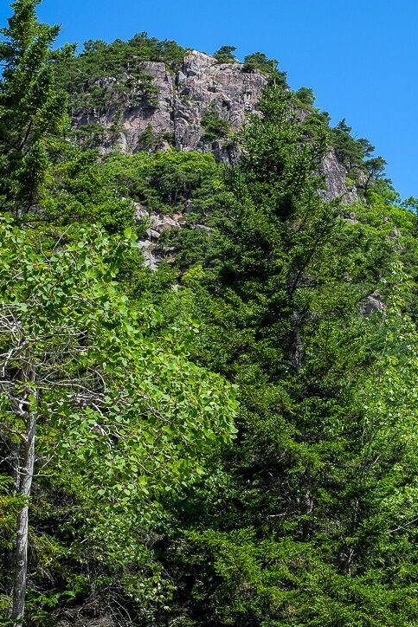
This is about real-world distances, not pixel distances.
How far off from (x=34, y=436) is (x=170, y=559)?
4140 millimetres

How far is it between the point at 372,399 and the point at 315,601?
12.3ft

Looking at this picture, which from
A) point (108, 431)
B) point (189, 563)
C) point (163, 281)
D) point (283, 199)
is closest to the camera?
point (108, 431)

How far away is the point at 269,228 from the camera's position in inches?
530

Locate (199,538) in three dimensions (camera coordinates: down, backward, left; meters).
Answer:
(3.24, -10.03, 0.14)

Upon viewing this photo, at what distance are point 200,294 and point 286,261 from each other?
1.79 m

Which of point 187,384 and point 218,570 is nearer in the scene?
point 187,384

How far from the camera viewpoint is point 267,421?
10.7 metres

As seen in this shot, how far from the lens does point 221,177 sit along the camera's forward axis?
1628 centimetres

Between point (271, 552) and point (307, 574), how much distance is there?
0.63m

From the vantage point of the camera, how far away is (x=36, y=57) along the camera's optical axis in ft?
48.0

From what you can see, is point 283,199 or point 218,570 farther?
point 283,199

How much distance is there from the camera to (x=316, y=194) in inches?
573

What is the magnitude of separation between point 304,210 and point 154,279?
518cm

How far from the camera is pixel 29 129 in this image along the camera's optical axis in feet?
48.9

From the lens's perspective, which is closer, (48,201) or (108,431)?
(108,431)

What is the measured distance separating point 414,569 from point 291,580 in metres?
1.87

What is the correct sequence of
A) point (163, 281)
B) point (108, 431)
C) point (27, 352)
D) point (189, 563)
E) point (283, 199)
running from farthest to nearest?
point (163, 281), point (283, 199), point (189, 563), point (27, 352), point (108, 431)

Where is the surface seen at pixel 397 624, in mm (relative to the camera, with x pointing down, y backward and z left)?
(4024, -9024, -2440)

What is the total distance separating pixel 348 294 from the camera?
12.9 metres

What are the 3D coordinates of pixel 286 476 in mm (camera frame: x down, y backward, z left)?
(2777, -11870, -1311)

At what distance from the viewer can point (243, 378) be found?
37.1ft

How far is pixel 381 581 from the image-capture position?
10.3 metres
